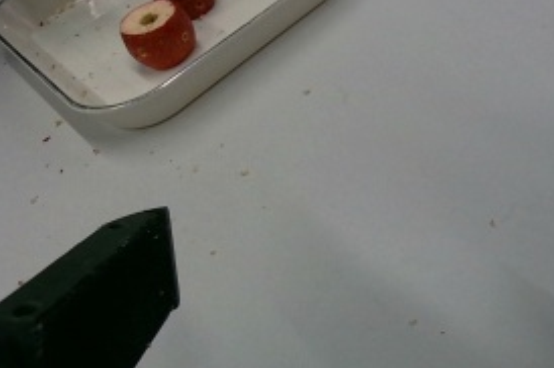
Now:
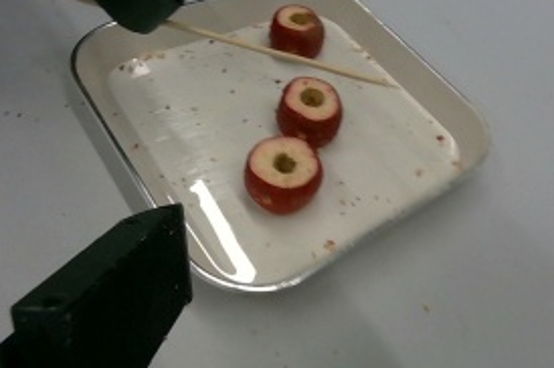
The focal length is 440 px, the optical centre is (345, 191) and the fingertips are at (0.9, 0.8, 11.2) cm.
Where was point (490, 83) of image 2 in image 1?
out of view
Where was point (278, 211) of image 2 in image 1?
[162, 66]
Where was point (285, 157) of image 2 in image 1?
[149, 15]
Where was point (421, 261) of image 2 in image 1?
[299, 62]
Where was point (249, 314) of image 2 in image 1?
[147, 141]
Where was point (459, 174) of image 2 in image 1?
out of view
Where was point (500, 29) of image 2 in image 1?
out of view
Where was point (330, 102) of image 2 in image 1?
out of view
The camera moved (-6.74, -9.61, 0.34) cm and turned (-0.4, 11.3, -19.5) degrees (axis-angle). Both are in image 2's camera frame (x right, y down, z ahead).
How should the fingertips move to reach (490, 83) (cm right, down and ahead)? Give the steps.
Match in image 1: out of view, so can't triangulate
Depth ≈ 25.7 cm
Right of the camera = (x - centre x) × depth / focal length = (490 - 345) × 25.7 / 440 = 8.5 cm
Down from the camera = (y - centre y) × depth / focal length = (83 - 191) × 25.7 / 440 = -6.3 cm
From the fingertips = (right, down, depth) - fingertips = (8.5, -6.3, 25.7) - (0.9, 0.8, 11.2) = (7.6, -7.1, 14.5) cm
Would the fingertips close on that exact spot? no
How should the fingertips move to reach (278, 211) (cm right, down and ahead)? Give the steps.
Match in image 1: (162, 66)
Lens distortion: small
Without the rotation = (162, 66) rotated by (0.4, -11.3, 19.5) degrees = (112, -25)
Disparity in y = -25 - 211 = -236 px
Pixels from centre = -25 - 191 = -216 px
Depth = (focal length × move down - pixels from centre × move ahead) / disparity = (440 × (-9.61) - (-216) × 0.34) / (-236) = (-4228.4 - (-73.44)) / (-236) = -4154.96 / (-236) = 17.6 cm
Right of the camera = (x - centre x) × depth / focal length = (278 - 345) × 17.6 / 440 = -2.7 cm
Down from the camera = (y - centre y) × depth / focal length = (211 - 191) × 17.6 / 440 = 0.8 cm
From the fingertips = (right, down, depth) - fingertips = (-2.7, 0.8, 17.6) - (0.9, 0.8, 11.2) = (-3.6, 0.0, 6.4) cm
Would the fingertips close on that exact spot? no
